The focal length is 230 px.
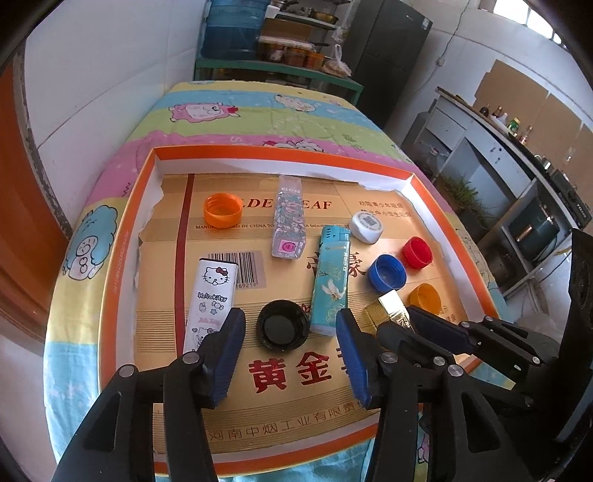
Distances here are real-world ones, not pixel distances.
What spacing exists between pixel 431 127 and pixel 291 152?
4.952 feet

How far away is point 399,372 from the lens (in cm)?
6.7

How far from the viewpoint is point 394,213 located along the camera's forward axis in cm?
23.8

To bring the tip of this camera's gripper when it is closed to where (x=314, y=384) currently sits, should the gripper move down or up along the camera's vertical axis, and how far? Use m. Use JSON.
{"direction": "down", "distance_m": 0.042}

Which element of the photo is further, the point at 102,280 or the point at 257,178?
the point at 257,178

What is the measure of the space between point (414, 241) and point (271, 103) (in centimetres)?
37.4

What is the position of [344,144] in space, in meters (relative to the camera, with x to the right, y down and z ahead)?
(0.083, -0.174, 0.327)

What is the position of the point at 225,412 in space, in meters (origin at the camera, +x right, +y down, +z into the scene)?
(-0.036, 0.085, 0.097)

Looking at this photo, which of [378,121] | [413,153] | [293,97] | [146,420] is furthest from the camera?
[378,121]

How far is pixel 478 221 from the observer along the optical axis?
0.952 meters

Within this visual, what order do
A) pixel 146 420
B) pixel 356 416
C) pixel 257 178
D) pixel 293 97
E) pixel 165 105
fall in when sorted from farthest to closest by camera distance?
1. pixel 293 97
2. pixel 165 105
3. pixel 257 178
4. pixel 356 416
5. pixel 146 420

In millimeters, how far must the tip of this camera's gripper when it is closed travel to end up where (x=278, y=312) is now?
8

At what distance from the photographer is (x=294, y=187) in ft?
0.604

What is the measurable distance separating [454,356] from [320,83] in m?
2.306

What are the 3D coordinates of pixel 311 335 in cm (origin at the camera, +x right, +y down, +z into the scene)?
(1.2, 5.1, 13.6)

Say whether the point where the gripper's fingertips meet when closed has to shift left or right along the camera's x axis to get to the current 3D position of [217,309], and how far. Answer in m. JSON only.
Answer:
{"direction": "left", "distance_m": 0.041}

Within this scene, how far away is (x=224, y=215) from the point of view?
168mm

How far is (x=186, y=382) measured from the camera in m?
0.062

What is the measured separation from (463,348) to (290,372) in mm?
113

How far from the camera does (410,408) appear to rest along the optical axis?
1.96 inches

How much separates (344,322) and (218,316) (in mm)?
66

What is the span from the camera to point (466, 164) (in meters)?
1.078

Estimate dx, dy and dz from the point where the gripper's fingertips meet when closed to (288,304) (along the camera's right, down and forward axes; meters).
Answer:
(-0.002, -0.005, 0.001)

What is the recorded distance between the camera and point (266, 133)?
285mm

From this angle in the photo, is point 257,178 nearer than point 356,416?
No

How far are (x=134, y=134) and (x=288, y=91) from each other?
0.407 metres

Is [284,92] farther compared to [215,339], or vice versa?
[284,92]
